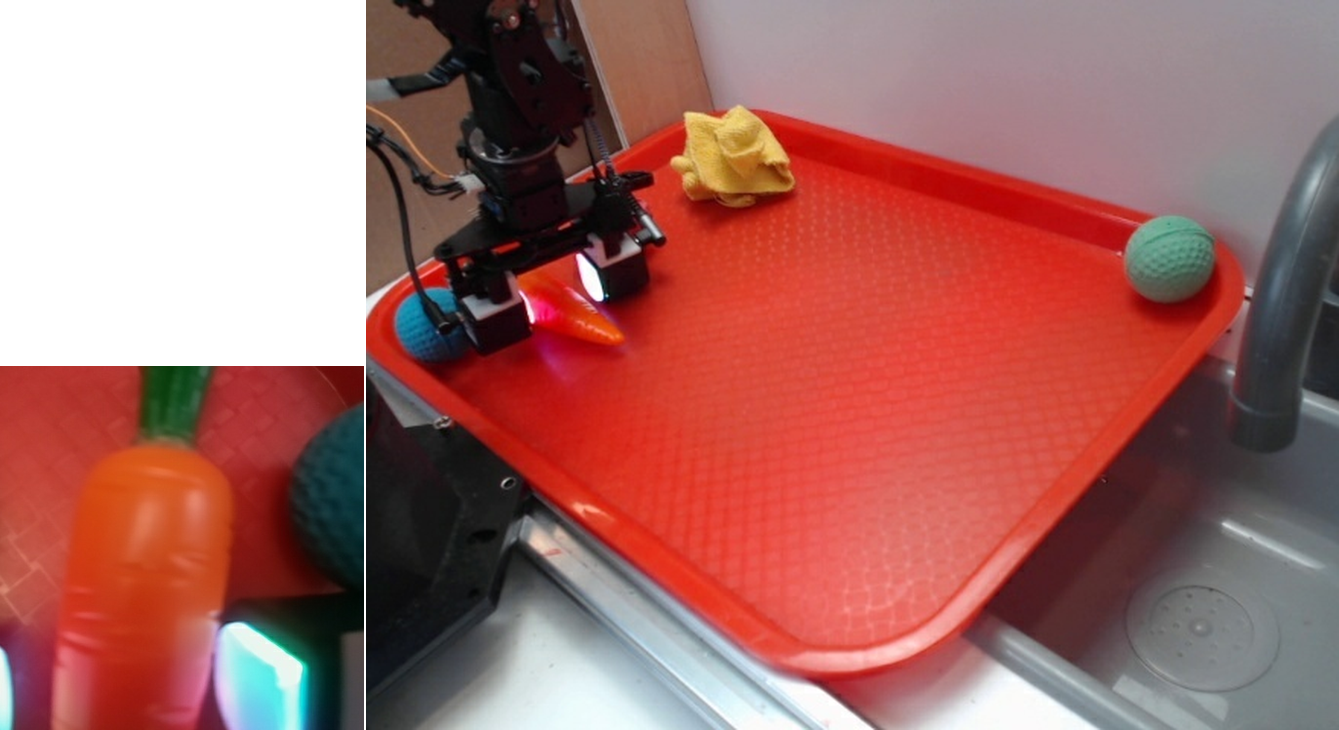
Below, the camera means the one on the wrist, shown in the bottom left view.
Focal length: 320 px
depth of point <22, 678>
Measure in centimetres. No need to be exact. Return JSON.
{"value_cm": 6}
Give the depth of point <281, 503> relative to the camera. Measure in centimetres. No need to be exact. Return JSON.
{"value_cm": 9}
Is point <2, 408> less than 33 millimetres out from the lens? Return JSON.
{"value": false}
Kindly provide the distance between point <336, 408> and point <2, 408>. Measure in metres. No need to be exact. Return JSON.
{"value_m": 0.09}
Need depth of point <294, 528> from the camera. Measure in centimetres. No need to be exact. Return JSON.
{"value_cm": 7}
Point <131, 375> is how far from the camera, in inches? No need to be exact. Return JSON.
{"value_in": 3}
